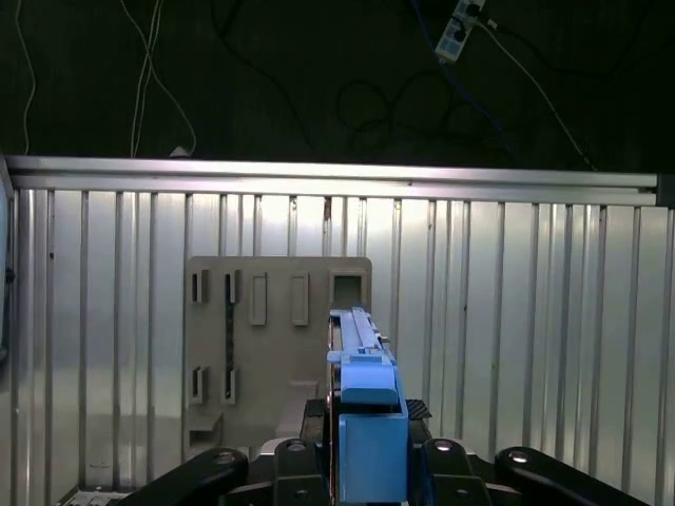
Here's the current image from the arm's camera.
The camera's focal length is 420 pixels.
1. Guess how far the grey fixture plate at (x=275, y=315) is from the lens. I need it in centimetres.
47.4 cm
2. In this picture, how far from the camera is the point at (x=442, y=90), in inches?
51.7 in
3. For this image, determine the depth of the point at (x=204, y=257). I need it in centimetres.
47.4 cm
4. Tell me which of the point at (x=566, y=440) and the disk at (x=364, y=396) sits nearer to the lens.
the disk at (x=364, y=396)
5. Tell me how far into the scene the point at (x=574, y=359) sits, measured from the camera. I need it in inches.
19.2 in
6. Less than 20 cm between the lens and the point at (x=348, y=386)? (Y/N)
Y
